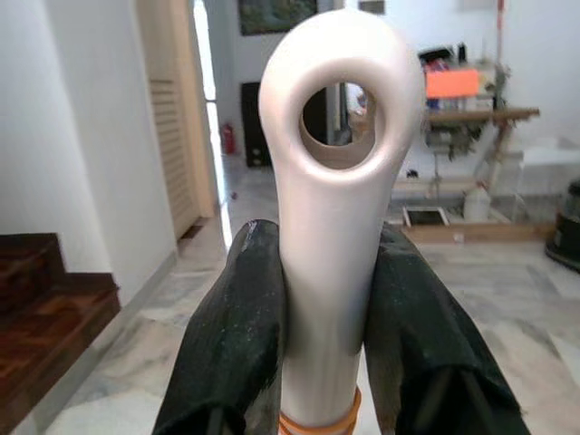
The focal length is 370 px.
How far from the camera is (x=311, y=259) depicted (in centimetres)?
6.9

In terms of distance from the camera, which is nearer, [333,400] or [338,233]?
[338,233]

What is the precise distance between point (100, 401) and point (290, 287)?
45.19 inches

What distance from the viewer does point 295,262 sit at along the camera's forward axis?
71mm

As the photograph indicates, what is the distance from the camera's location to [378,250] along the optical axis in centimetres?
8.1

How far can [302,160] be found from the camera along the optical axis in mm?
63

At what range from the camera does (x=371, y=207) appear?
6.8 centimetres

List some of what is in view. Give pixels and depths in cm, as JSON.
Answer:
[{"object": "broom handle", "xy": [335, 227], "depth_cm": 6.6}]

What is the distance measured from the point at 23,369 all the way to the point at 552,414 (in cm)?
128.0

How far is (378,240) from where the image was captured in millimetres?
73

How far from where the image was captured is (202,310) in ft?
0.224

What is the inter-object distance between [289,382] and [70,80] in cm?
121.6

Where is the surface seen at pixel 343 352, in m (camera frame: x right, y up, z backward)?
(0.011, -0.031, -0.084)

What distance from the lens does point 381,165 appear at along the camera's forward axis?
0.066 metres

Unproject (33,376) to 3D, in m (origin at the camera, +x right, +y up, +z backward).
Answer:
(-0.622, -0.385, -0.878)

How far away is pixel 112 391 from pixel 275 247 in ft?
3.807
